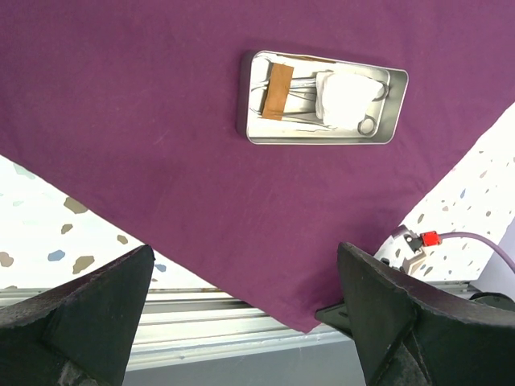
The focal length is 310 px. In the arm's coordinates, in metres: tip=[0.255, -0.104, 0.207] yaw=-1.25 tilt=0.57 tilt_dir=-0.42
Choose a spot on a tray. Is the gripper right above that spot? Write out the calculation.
Tray: at (263, 132)
Spot straight below the gripper: (172, 144)
Gap right in the picture ~ 0.098 m
Gap up in the picture ~ 0.004 m
Picture right, in the arm's axes = (cos(yaw), sin(yaw)) = (cos(-1.25), sin(-1.25)) = (0.315, -0.949)
Picture up, in the arm's axes = (-sin(yaw), cos(yaw)) = (0.949, 0.315)
Move = gap right * picture right + gap up * picture up = 0.098 * (0.315, -0.949) + 0.004 * (0.949, 0.315) = (0.035, -0.092) m
Goal = tip + move = (0.255, -0.104) + (0.035, -0.092) = (0.290, -0.196) m
Length of the move = sqrt(0.035**2 + (-0.092)**2) = 0.098 m
Lined up (within 0.02 m)? 0.098 >= 0.02, so no
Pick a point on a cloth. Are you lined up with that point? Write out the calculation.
Cloth: at (118, 88)
Spot straight below the gripper: (172, 144)
Gap right in the picture ~ -0.041 m
Gap up in the picture ~ 0.055 m
Picture right, in the arm's axes = (cos(yaw), sin(yaw)) = (cos(-1.25), sin(-1.25)) = (0.315, -0.949)
Picture up, in the arm's axes = (-sin(yaw), cos(yaw)) = (0.949, 0.315)
Move = gap right * picture right + gap up * picture up = -0.041 * (0.315, -0.949) + 0.055 * (0.949, 0.315) = (0.039, 0.056) m
Goal = tip + move = (0.255, -0.104) + (0.039, 0.056) = (0.294, -0.048) m
Length of the move = sqrt(0.039**2 + 0.056**2) = 0.068 m
Lined up (within 0.02 m)? 0.068 >= 0.02, so no
